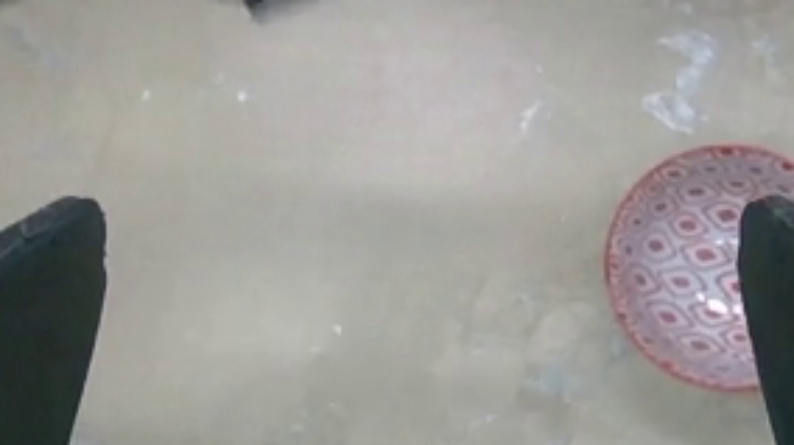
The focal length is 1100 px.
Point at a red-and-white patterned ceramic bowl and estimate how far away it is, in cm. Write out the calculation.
Pixel: (672, 242)
Opposite edges: (652, 360), (768, 153)
Size in the image = sqrt((768 - 652)^2 + (360 - 153)^2) = 237 px
Real size ≈ 11.5 cm
Depth = focal length * real size / size in the image = 1100 * 11.5 / 237 = 53.4 cm
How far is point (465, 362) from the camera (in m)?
0.60
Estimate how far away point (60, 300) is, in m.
0.13
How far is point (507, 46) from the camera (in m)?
0.65
